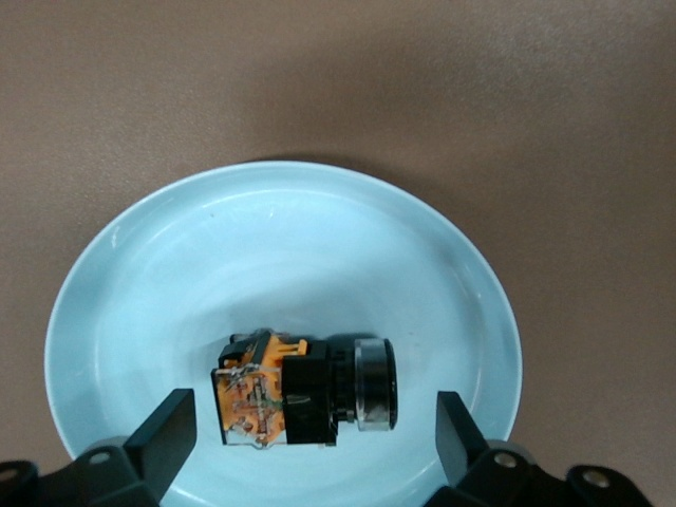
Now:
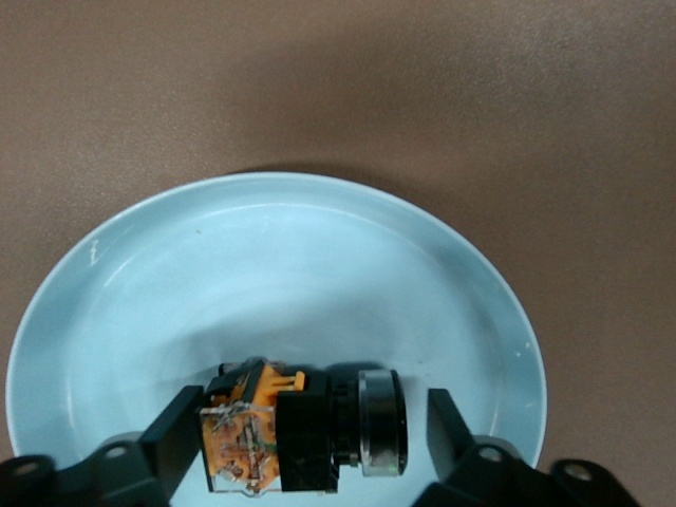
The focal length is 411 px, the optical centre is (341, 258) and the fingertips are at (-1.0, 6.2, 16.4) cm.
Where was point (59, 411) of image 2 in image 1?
[90, 383]
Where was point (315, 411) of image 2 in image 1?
[316, 373]
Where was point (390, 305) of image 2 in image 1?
[384, 282]
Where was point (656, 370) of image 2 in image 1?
[624, 342]
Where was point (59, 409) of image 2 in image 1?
[90, 381]
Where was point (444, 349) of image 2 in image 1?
[432, 321]
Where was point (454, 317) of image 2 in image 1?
[441, 293]
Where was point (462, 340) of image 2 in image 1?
[448, 314]
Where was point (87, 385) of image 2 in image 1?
[113, 358]
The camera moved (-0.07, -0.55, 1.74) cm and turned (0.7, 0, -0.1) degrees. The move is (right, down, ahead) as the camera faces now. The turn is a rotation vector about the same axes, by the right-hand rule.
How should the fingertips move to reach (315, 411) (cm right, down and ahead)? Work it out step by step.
Match in image 1: (316, 373)
Lens distortion: small
Without the rotation = (316, 373) rotated by (-0.7, 0, 0.1) degrees = (316, 378)
Shift in y = 378 - 411 = -33 px
Pixels from centre = 378 - 258 = 120 px
Depth = (focal length · move down - pixels from centre · move ahead) / shift = (411 · (-0.55) - 120 · 1.74) / (-33) = (-226.05 - 208.8) / (-33) = -434.85 / (-33) = 13.2 cm
Right of the camera = (x - centre x) · depth / focal length = (315 - 341) · 13.2 / 411 = -0.8 cm
Down from the camera = (y - centre y) · depth / focal length = (411 - 258) · 13.2 / 411 = 4.9 cm
From the fingertips = (right, down, depth) - fingertips = (-0.8, 4.9, 13.2) - (-1.0, 6.2, 16.4) = (0.2, -1.3, -3.2) cm
Is that point where the fingertips would close? maybe
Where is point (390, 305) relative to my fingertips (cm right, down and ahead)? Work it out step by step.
Match in image 1: (384, 282)
Lens distortion: small
Without the rotation = (384, 282) rotated by (-0.7, 0, 0.1) degrees = (384, 287)
Shift in y = 287 - 305 = -18 px
Pixels from centre = 287 - 258 = 29 px
Depth = (focal length · move down - pixels from centre · move ahead) / shift = (411 · (-0.55) - 29 · 1.74) / (-18) = (-226.05 - 50.46) / (-18) = -276.51 / (-18) = 15.4 cm
Right of the camera = (x - centre x) · depth / focal length = (390 - 341) · 15.4 / 411 = 1.8 cm
Down from the camera = (y - centre y) · depth / focal length = (305 - 258) · 15.4 / 411 = 1.8 cm
From the fingertips = (right, down, depth) - fingertips = (1.8, 1.8, 15.4) - (-1.0, 6.2, 16.4) = (2.8, -4.4, -1.0) cm
Is that point where the fingertips would close? no
